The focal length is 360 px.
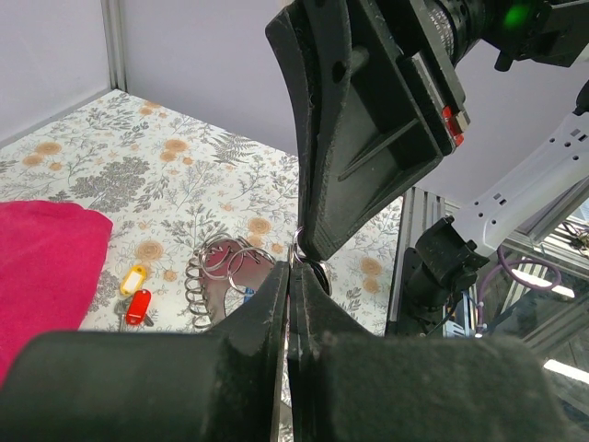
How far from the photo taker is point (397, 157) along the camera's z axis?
177mm

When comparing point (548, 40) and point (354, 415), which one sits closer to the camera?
point (354, 415)

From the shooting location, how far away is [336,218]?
0.509 feet

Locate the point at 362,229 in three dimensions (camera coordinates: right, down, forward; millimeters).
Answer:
(123, 8, 674)

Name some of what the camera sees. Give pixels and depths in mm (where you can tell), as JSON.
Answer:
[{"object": "yellow tag", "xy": [133, 278], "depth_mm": 483}, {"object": "keyring", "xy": [198, 290]}, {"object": "pink cloth", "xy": [41, 267], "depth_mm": 444}, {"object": "red tag", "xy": [139, 306], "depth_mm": 454}]

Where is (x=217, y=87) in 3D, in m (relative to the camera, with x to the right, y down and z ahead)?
(-0.178, -0.311, 0.801)

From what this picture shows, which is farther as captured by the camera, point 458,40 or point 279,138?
point 279,138

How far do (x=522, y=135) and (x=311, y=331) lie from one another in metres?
0.770

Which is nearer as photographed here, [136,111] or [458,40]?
[458,40]

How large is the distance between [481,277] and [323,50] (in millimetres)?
622

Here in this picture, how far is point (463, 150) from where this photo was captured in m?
0.736

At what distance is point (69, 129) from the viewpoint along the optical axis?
0.685 metres

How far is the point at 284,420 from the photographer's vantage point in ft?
0.348

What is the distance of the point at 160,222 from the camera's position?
1.881ft

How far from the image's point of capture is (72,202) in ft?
1.839

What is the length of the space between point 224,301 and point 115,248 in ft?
0.588

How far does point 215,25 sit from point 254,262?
19.73 inches

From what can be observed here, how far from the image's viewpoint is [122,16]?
76.4 centimetres
